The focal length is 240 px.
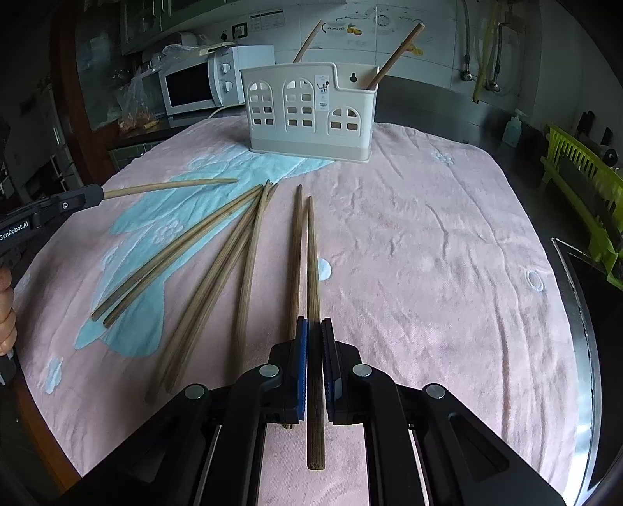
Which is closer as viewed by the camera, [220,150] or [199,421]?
[199,421]

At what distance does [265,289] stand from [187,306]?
6.6 cm

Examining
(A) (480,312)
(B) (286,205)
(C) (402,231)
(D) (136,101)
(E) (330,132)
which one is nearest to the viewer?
(A) (480,312)

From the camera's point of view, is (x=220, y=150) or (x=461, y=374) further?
(x=220, y=150)

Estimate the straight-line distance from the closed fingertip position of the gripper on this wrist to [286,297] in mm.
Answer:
52

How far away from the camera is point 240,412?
0.057 meters

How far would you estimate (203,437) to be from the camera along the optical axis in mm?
53

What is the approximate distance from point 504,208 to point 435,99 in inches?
32.75

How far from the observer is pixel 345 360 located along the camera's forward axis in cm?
8.9

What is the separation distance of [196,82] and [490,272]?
1.081 meters

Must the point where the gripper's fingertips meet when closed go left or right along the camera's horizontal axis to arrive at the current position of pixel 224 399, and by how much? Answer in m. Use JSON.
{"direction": "left", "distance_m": 0.030}

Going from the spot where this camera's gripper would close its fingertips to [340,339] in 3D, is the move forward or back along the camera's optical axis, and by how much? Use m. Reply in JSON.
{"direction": "forward", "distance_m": 0.022}

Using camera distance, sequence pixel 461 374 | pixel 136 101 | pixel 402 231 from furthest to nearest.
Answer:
pixel 136 101 → pixel 402 231 → pixel 461 374

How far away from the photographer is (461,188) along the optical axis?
0.281 metres

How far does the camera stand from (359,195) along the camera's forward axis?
26.0 cm

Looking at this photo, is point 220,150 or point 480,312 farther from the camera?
point 220,150

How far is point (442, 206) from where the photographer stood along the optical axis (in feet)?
0.814

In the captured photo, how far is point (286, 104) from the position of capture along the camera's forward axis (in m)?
0.280

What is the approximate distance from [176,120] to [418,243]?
3.392 ft

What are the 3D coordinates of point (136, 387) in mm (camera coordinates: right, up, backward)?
(-128, -90, -123)

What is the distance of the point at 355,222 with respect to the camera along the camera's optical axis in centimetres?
22.8

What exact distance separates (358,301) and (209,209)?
0.631 ft

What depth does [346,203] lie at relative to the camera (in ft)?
0.819

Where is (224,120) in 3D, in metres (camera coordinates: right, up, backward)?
(-0.238, 0.398, -0.543)

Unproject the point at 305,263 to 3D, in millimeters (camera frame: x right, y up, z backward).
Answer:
(-5, 1, -197)

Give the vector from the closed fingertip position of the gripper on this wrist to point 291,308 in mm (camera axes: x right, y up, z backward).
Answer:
(-15, 6, -39)

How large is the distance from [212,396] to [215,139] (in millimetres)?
495
